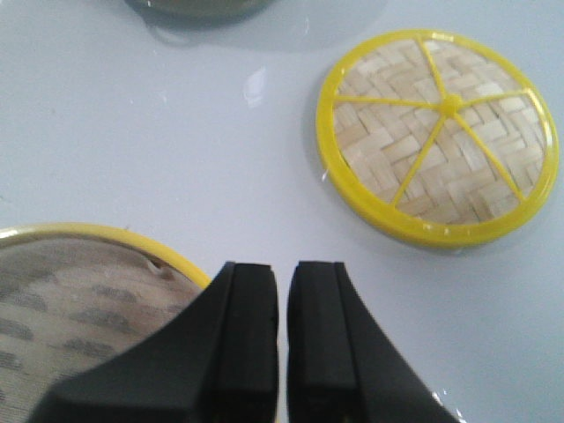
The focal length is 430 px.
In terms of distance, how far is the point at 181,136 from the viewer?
15.64 inches

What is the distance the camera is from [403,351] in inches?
13.09

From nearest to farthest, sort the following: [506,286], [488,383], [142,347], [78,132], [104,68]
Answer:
[142,347] → [488,383] → [506,286] → [78,132] → [104,68]

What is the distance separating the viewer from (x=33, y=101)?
0.402 meters

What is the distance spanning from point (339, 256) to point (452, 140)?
137 millimetres

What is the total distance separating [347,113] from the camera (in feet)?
1.274

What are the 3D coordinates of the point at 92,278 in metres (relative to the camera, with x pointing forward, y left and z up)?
(0.245, 0.107, -0.049)

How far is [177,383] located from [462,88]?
0.393 metres

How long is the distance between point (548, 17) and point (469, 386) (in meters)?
0.416

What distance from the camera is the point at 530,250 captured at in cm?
37.4

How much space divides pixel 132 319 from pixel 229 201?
5.94 inches

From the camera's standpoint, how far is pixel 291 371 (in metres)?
0.081

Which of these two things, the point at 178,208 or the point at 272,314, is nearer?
the point at 272,314

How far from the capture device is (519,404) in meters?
0.324

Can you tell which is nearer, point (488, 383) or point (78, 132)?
point (488, 383)

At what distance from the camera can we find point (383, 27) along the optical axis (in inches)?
18.55

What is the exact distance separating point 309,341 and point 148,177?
32.5 cm

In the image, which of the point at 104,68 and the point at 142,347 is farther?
the point at 104,68

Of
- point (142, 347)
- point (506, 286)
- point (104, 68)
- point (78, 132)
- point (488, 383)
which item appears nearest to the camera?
point (142, 347)

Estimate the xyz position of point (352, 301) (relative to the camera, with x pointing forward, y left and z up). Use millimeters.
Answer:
(95, -15, -24)

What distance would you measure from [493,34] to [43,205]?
482mm

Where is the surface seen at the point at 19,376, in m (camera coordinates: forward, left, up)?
(0.228, 0.138, -0.097)

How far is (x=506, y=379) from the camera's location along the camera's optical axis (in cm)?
33.0
